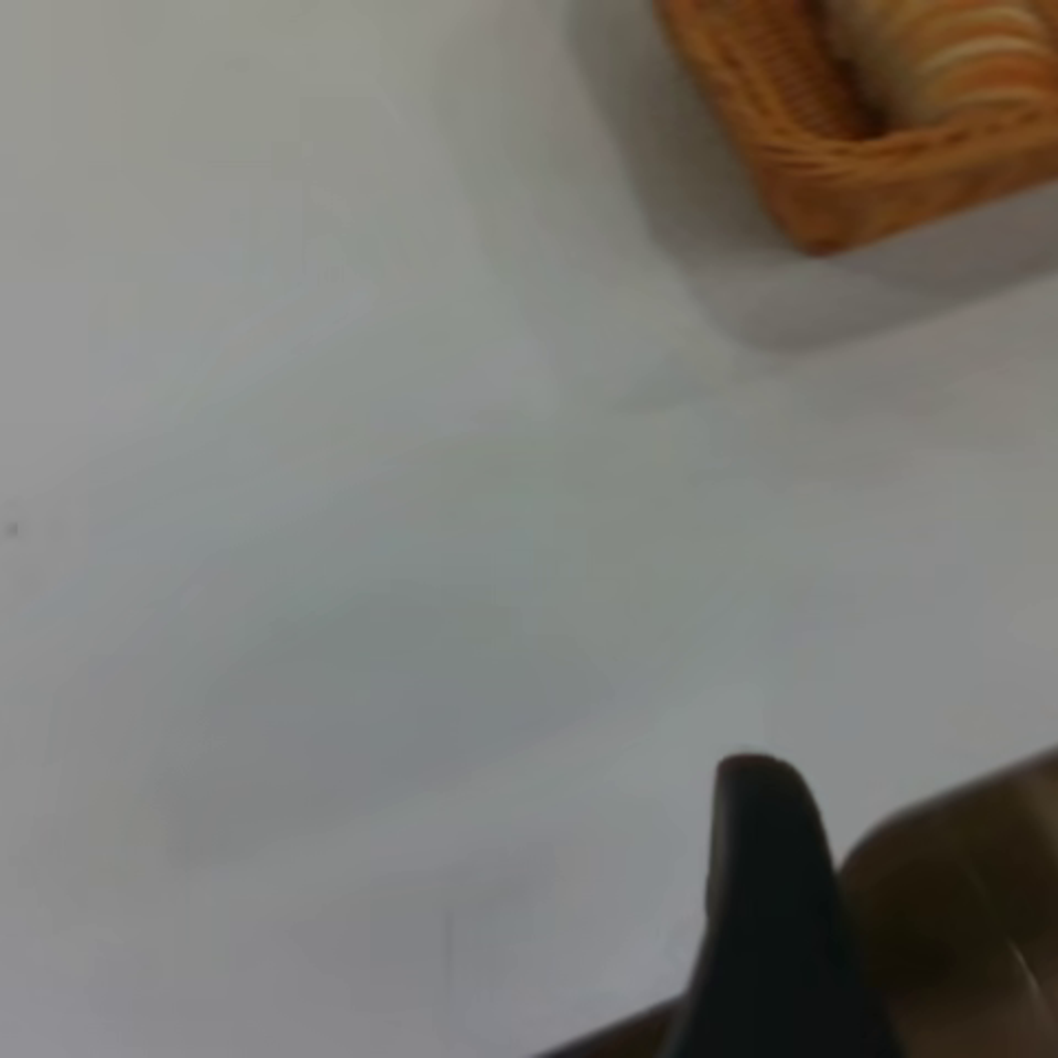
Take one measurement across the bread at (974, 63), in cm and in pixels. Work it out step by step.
True size ≈ 7.3 cm
Endpoints: (851, 63), (1056, 63)
Size in the image = 1056 − 851 = 205 px
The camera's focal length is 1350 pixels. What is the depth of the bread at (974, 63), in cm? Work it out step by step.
Depth = focal length × true size / size in the image = 1350 × 7.3 / 205 = 48.1 cm
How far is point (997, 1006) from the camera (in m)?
1.203
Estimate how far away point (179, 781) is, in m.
0.424
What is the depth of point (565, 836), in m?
0.413
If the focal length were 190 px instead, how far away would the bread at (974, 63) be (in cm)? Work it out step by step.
Depth = focal length × true size / size in the image = 190 × 7.3 / 205 = 6.8 cm
